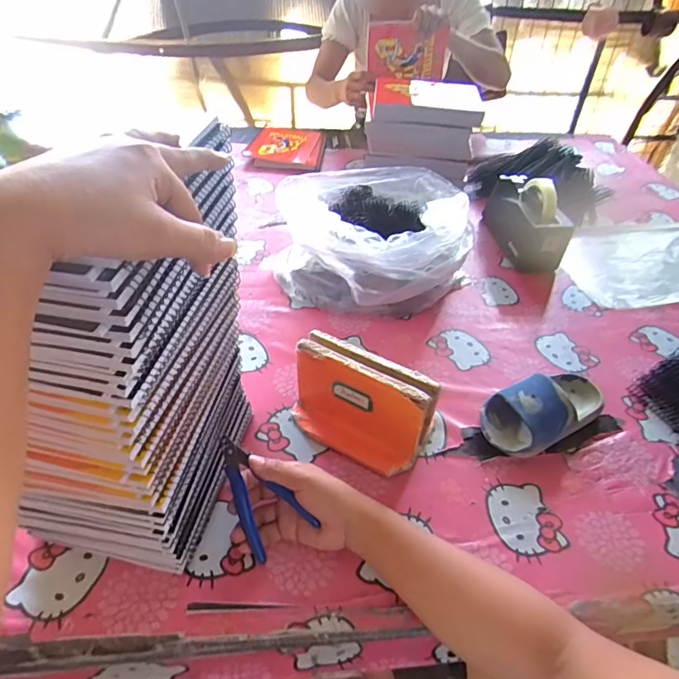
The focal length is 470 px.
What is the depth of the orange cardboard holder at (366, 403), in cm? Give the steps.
Edges: (296, 369), (431, 427)
Actual size: about 16.5 cm
Size in pixels = sqrt((431 - 296)^2 + (427 - 369)^2) = 147 px
Depth = focal length * actual size / size in pixels = 470 * 16.5 / 147 = 52.8 cm
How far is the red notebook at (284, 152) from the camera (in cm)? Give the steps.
Edges: (247, 147), (323, 153)
Actual size: about 19.0 cm
Size in pixels = sqrt((323 - 247)^2 + (153 - 147)^2) = 76 px
Depth = focal length * actual size / size in pixels = 470 * 19.0 / 76 = 117.5 cm
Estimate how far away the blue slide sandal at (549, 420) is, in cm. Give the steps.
Edges: (485, 438), (596, 386)
Actual size: about 15.0 cm
Size in pixels = sqrt((596 - 485)^2 + (438 - 386)^2) = 123 px
Depth = focal length * actual size / size in pixels = 470 * 15.0 / 123 = 57.3 cm
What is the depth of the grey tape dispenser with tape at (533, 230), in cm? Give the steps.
Edges: (523, 176), (523, 272)
Actual size: about 17.6 cm
Size in pixels = 272 - 176 = 96 px
Depth = focal length * actual size / size in pixels = 470 * 17.6 / 96 = 86.2 cm
